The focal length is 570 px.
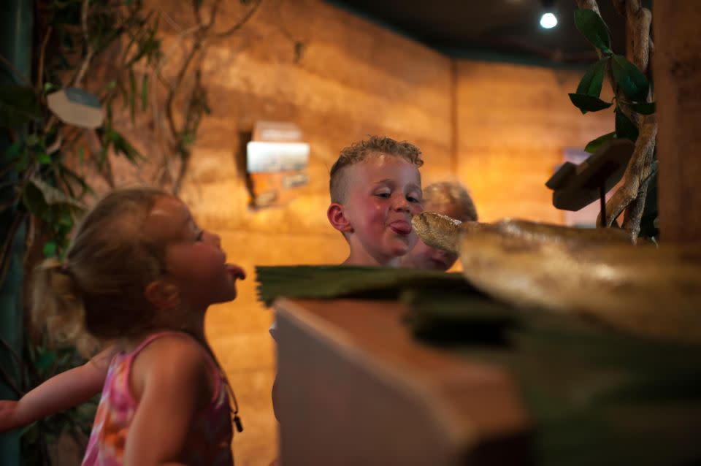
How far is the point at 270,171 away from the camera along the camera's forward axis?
2.98 m

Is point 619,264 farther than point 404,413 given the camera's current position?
Yes

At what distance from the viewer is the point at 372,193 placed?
154 cm

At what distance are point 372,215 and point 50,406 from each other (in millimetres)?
845

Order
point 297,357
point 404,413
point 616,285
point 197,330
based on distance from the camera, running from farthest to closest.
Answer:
point 197,330
point 297,357
point 616,285
point 404,413

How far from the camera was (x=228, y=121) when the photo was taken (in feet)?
9.37

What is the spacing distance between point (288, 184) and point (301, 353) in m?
2.69

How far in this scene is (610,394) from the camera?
0.24 meters

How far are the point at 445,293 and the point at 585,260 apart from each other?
0.15m

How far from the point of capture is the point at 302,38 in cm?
320

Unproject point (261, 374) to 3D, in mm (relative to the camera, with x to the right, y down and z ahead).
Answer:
(-459, 731, 2959)

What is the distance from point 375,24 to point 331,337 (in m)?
3.70

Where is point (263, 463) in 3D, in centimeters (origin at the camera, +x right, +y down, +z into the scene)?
(-45, 118, 292)

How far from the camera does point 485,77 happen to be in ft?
14.8

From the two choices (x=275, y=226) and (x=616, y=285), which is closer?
(x=616, y=285)

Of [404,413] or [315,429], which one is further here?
[315,429]

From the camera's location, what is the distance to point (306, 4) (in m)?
3.23

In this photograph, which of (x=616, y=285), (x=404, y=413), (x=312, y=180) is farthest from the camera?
(x=312, y=180)

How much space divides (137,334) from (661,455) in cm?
91

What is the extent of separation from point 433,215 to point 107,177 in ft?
6.47

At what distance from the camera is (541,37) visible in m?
4.25

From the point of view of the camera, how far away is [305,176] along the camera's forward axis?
3.14m

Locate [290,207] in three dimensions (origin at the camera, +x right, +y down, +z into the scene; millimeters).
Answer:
(-329, -142, 3121)
